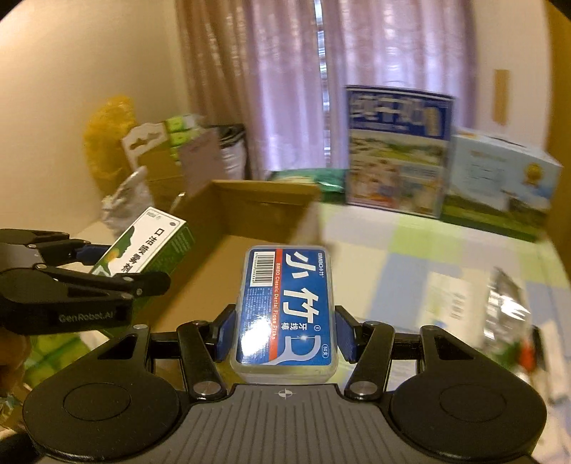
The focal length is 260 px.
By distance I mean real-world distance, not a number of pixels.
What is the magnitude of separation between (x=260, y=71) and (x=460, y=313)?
1575 millimetres

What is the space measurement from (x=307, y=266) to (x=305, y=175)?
1.796 feet

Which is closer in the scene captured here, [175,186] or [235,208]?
[235,208]

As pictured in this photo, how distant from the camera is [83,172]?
1.20 meters

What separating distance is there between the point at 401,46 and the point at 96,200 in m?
1.93

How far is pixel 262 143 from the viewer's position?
1602mm

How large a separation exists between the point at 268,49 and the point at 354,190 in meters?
1.23

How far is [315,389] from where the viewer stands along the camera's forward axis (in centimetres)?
5.8

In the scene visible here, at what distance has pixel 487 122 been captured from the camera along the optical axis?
821mm

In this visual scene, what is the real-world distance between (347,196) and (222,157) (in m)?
1.01

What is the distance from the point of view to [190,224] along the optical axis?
44.3cm

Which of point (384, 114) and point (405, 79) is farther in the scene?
point (405, 79)

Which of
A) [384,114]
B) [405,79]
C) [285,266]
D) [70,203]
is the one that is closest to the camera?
[285,266]

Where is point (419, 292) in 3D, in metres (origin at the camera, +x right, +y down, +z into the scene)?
(0.215, 0.073, 0.388)

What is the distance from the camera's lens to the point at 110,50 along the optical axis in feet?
3.38

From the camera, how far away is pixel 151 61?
52.66 inches

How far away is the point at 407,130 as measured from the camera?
0.45 m

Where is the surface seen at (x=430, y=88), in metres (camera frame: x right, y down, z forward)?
(0.748, -0.814, 1.046)

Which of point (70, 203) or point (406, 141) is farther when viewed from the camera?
point (70, 203)

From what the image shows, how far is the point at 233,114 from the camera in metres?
1.63

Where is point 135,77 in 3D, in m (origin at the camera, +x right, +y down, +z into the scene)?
(-0.985, -1.108, 1.285)

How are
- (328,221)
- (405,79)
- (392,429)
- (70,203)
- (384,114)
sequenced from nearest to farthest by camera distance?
(392,429)
(384,114)
(328,221)
(405,79)
(70,203)

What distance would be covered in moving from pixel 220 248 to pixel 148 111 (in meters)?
1.57
